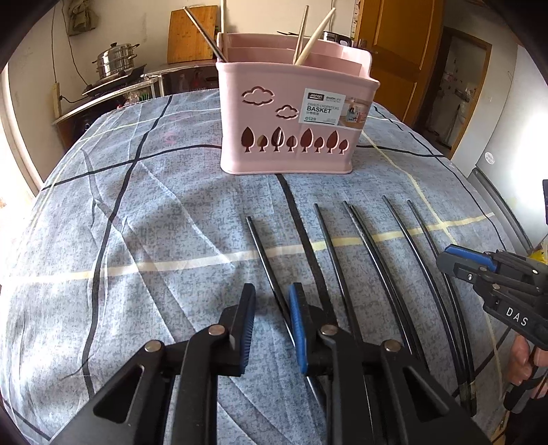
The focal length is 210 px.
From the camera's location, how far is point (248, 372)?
0.321 feet

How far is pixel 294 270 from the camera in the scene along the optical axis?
0.139m

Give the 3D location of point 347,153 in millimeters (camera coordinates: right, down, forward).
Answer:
(81, -87, 202)

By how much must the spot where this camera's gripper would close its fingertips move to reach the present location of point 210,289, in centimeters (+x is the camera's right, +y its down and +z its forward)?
(-3.8, -0.1, -0.5)

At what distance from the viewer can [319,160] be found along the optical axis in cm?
20.4

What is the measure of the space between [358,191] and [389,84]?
61.86 inches

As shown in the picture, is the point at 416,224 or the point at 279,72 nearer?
the point at 279,72

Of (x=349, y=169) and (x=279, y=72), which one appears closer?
(x=279, y=72)

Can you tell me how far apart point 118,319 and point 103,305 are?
0.019 metres

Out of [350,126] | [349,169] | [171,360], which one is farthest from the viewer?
[349,169]

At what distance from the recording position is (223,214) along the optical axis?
0.533ft

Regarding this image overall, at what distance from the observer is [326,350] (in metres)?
0.069

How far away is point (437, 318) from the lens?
0.388 feet

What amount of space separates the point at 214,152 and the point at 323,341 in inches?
8.52

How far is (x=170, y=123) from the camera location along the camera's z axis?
0.267 m

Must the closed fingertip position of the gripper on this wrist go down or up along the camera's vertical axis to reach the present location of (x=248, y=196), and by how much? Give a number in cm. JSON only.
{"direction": "up", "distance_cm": 6.8}

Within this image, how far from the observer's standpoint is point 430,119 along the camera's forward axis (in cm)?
219.7

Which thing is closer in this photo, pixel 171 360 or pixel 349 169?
pixel 171 360

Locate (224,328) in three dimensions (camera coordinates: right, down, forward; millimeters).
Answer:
(-19, 38, 80)

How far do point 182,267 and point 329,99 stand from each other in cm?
17.8

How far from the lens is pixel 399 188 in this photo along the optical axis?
0.680ft

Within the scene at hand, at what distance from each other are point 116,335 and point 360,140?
1.180 ft

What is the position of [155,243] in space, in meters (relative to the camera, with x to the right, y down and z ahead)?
(-0.086, 0.006, 0.140)

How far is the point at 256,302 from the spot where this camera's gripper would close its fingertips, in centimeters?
1.3

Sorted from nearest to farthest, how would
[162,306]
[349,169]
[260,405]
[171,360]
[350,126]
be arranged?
[171,360]
[260,405]
[162,306]
[350,126]
[349,169]

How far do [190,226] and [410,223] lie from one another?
0.657 feet

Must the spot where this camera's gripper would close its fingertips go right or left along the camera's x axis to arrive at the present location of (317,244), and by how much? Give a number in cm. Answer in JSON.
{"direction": "right", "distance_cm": 3.4}
